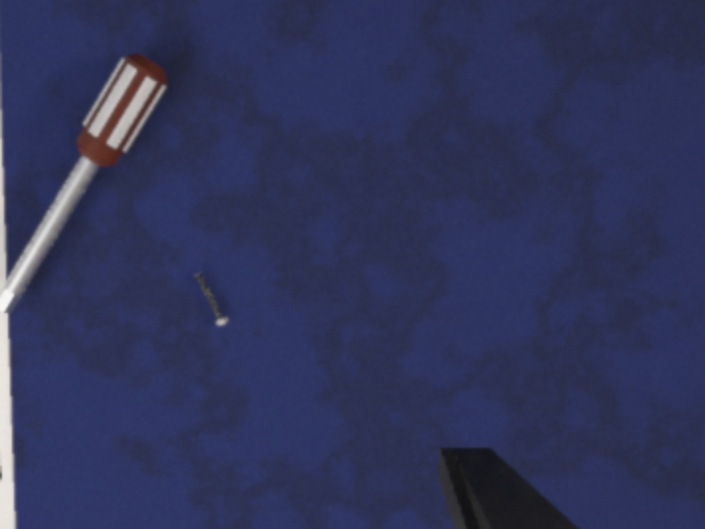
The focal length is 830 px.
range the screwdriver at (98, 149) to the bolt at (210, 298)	0.077 meters
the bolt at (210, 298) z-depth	0.348 meters
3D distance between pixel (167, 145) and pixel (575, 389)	0.203 meters
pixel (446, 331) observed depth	0.357 meters
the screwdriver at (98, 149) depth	0.320 meters
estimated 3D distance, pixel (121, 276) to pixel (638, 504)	0.249 meters
